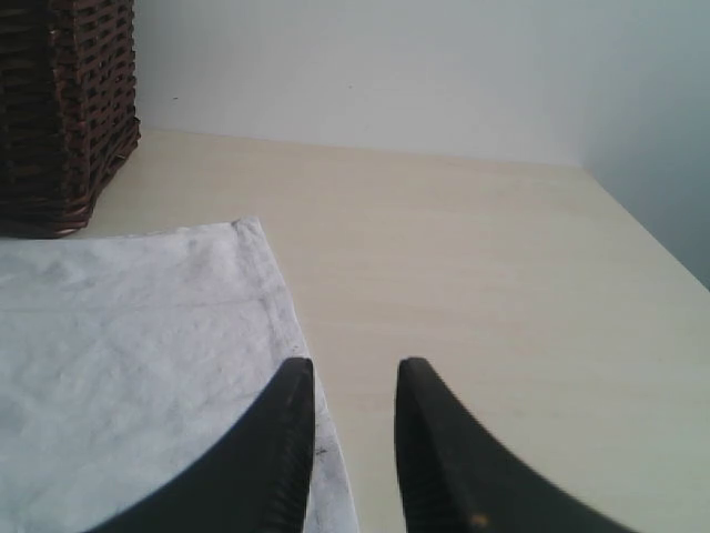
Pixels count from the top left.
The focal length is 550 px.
1. Need depth of the spot at 365,190 from the camera.
Approx. 24.0 inches
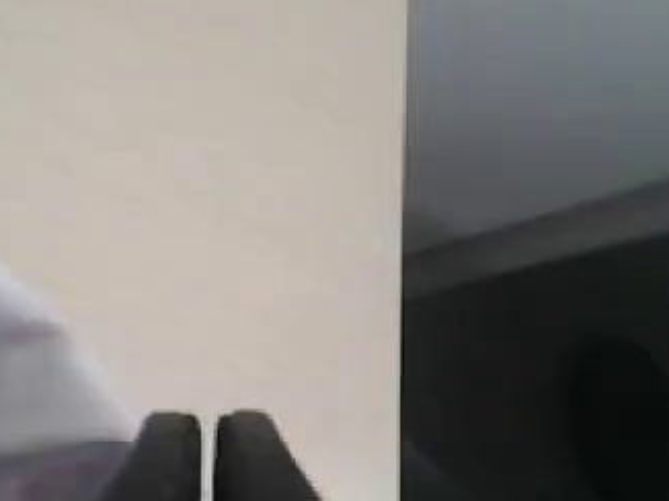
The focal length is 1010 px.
2. Need depth of the spot at 81,169 from the camera.
Approx. 11.7 inches
